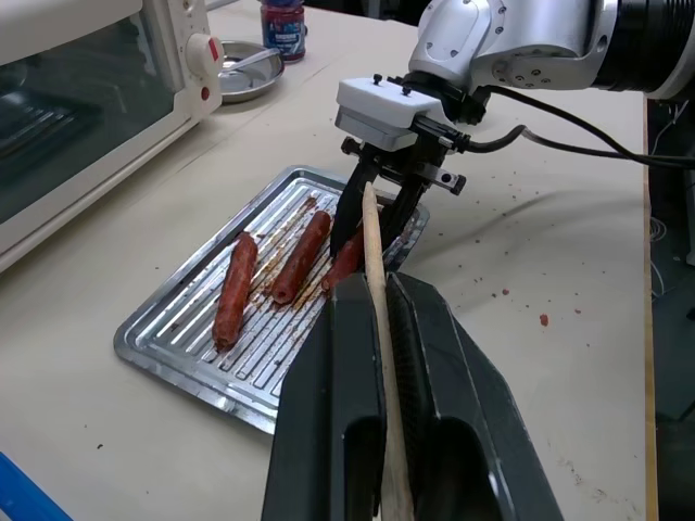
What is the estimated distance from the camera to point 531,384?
25.3 centimetres

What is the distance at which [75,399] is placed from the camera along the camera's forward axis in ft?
0.776

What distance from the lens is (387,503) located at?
6.5cm

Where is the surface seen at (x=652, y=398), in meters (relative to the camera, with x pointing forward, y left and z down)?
(0.252, -0.184, 0.083)

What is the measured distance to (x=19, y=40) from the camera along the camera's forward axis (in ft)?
0.677

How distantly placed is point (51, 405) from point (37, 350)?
0.044 m

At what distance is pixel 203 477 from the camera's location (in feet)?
0.679

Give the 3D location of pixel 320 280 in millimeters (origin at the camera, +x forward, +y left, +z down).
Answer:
(300, 17, 14)

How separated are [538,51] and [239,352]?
0.827 feet

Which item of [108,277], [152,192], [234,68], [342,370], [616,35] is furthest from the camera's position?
[234,68]

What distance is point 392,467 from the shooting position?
0.221 ft

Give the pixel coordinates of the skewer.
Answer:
(374,271)

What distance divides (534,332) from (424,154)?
139 millimetres

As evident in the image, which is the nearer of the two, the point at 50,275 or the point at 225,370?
the point at 225,370

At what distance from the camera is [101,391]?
24.0 centimetres

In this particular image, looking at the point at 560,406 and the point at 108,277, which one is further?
the point at 108,277

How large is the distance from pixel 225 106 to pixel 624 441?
1.571 feet

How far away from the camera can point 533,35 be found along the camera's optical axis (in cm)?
24.5
